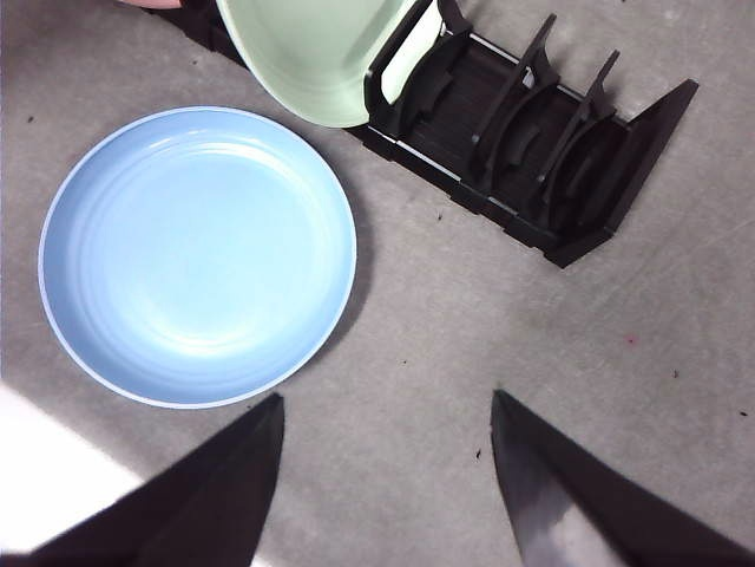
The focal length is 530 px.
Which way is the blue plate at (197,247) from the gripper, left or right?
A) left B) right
A
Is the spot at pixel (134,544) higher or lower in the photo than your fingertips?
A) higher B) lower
B
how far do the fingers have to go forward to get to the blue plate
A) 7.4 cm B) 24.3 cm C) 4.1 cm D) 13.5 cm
B
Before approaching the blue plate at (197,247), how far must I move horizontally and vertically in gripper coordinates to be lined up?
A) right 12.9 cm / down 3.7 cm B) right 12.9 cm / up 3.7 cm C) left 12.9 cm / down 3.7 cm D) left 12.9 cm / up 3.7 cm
C
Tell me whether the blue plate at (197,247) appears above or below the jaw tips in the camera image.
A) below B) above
B
